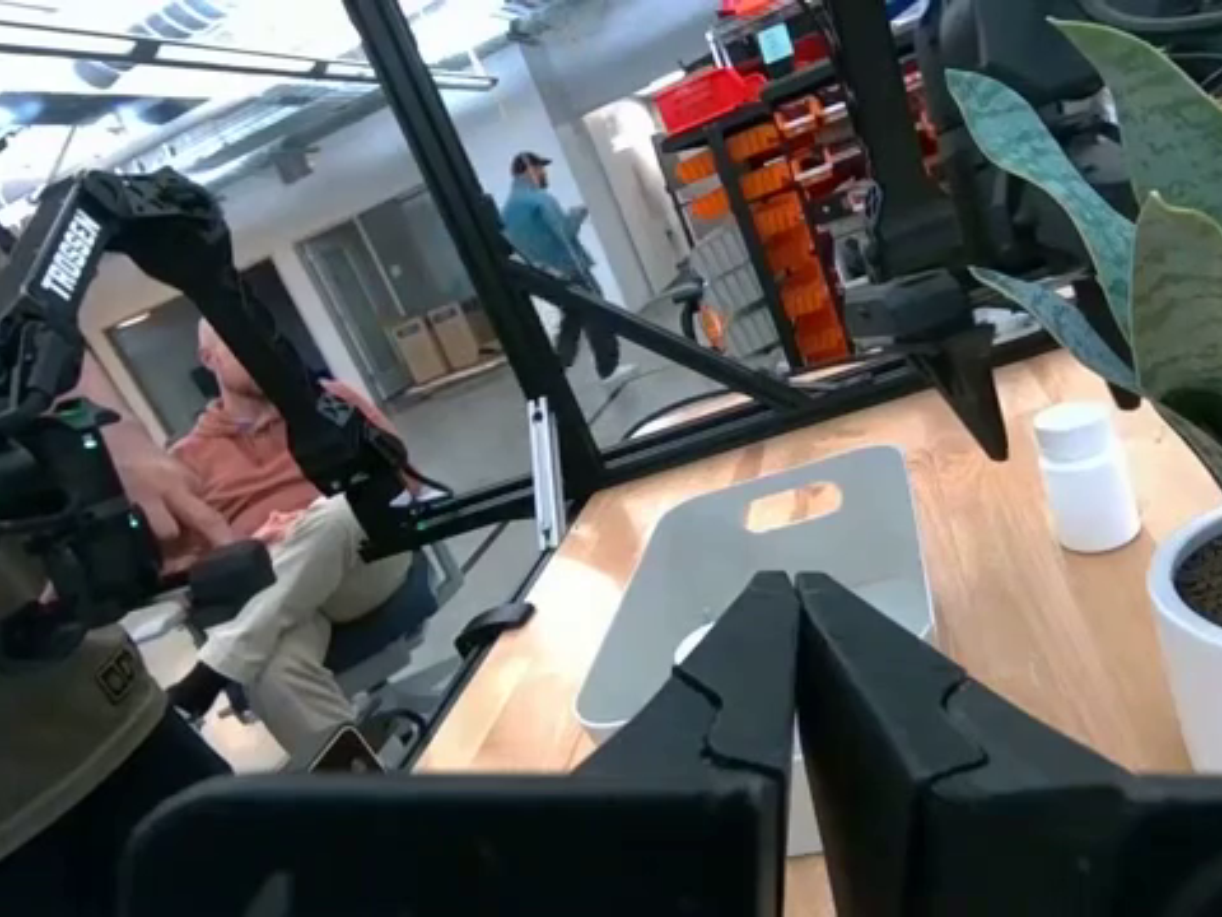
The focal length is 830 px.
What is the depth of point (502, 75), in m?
4.34
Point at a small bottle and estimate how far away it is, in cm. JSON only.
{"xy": [1095, 523], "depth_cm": 41.1}
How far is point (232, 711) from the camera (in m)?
1.57
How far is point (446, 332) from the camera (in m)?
4.72
